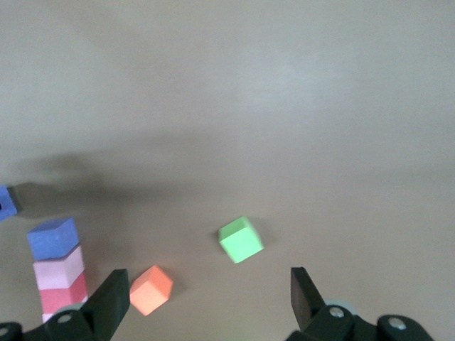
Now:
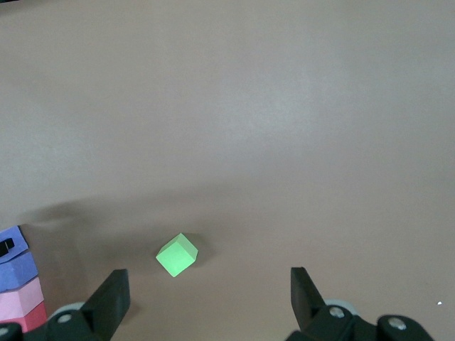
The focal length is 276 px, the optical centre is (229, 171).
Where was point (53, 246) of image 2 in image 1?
[99, 215]
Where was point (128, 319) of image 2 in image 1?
[172, 296]
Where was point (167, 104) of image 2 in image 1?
[251, 70]
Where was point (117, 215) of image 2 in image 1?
[176, 189]
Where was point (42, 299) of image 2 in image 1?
[83, 269]
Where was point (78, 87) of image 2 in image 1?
[148, 33]
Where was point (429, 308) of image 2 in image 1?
out of view
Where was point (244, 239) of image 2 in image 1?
[309, 228]
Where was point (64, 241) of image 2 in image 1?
[111, 211]
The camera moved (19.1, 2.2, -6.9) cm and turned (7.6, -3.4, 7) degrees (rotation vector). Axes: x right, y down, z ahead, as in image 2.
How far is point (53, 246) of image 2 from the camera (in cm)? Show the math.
Match in image 1: (99, 215)
Lens distortion: small
Without the rotation = (99, 215) rotated by (-7.6, 3.4, -7) degrees = (123, 267)
Parallax in x = 123 - 53 = 70 px
Pixels from centre = 123 - 229 = -106 px
Depth = (focal length * move right - pixels from centre * move ahead) / parallax = (276 * 19.1 - (-106) * (-6.9)) / 70 = (5271.6 - 731.4) / 70 = 4540.2 / 70 = 64.9 cm
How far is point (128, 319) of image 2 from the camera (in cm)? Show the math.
Match in image 1: (172, 296)
Lens distortion: small
Without the rotation = (172, 296) rotated by (-7.6, 3.4, -7) degrees = (204, 347)
Parallax in x = 204 - 128 = 76 px
Pixels from centre = 204 - 229 = -25 px
Depth = (focal length * move right - pixels from centre * move ahead) / parallax = (276 * 19.1 - (-25) * (-6.9)) / 76 = (5271.6 - 172.5) / 76 = 5099.1 / 76 = 67.1 cm
